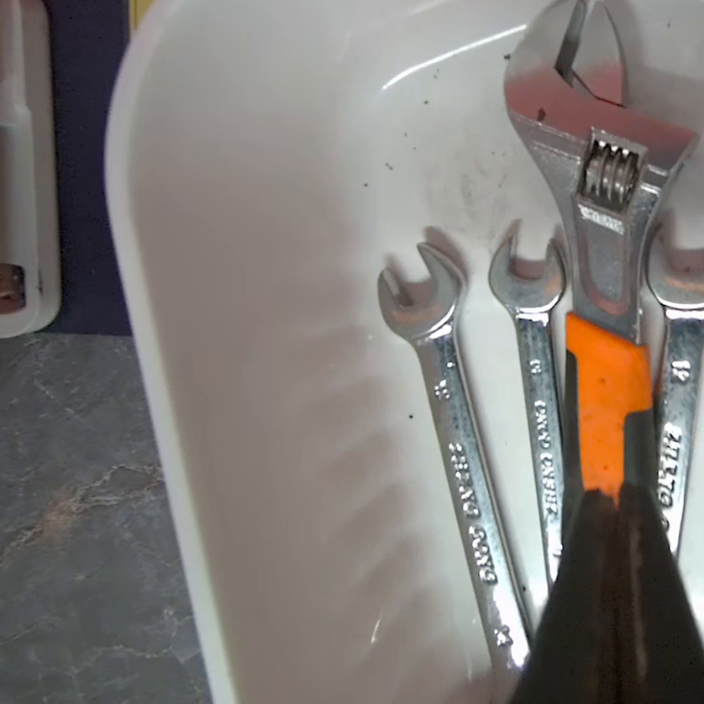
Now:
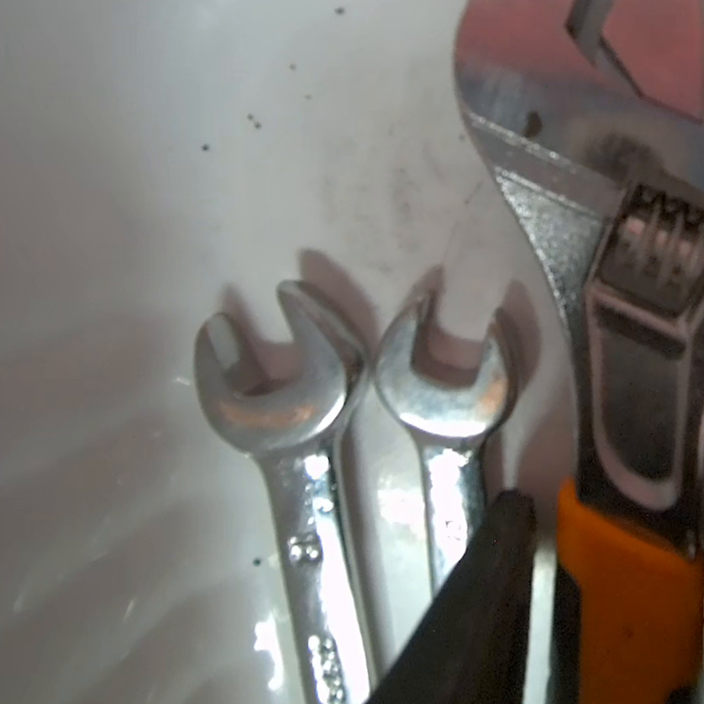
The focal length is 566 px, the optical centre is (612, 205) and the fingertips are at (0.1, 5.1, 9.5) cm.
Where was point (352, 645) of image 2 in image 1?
[471, 449]
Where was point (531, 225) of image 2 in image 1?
[548, 169]
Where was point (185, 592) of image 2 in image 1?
[373, 429]
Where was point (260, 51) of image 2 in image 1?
[388, 129]
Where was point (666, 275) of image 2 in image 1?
[612, 187]
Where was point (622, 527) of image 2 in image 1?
[600, 327]
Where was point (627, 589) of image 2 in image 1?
[600, 355]
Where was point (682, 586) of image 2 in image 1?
[631, 356]
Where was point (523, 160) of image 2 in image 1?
[540, 134]
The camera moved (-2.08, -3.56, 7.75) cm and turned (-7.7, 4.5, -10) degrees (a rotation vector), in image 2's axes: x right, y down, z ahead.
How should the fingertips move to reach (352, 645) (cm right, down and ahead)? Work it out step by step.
Same point in image 1: (471, 449)
Lens distortion: small
Corrected for the turn = (471, 449) rotated by (7.7, -4.5, 10) degrees = (397, 338)
Shift in y = 338 − 645 = -307 px
Pixels from centre = 338 − 205 = 133 px
Depth = (focal length × move down − pixels from centre × move ahead) / shift = (566 × (-3.56) − 133 × 7.75) / (-307) = (-2014.96 − 1030.75) / (-307) = -3045.71 / (-307) = 9.9 cm
Right of the camera ≈ -4.6 cm
Down from the camera ≈ 7.2 cm
Offset = (right, down, depth) − fingertips = (-4.6, 7.2, 9.9) − (0.1, 5.1, 9.5) = (-4.7, 2.1, 0.4) cm
Would closing now pinch that exact spot? no
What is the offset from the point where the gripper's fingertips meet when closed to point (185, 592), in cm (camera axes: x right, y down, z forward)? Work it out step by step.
Same point in image 1: (373, 429)
Lens distortion: small
Corrected for the turn = (373, 429) rotated by (7.7, -4.5, 10) degrees = (300, 304)
Shift in y = 304 − 592 = -288 px
Pixels from centre = 304 − 205 = 99 px
Depth = (focal length × move down − pixels from centre × move ahead) / shift = (566 × (-3.56) − 99 × 7.75) / (-288) = (-2014.96 − 767.25) / (-288) = -2782.21 / (-288) = 9.7 cm
Right of the camera ≈ -7.3 cm
Down from the camera ≈ 6.2 cm
Offset = (right, down, depth) − fingertips = (-7.3, 6.2, 9.7) − (0.1, 5.1, 9.5) = (-7.4, 1.1, 0.2) cm
Would closing now pinch that exact spot? no
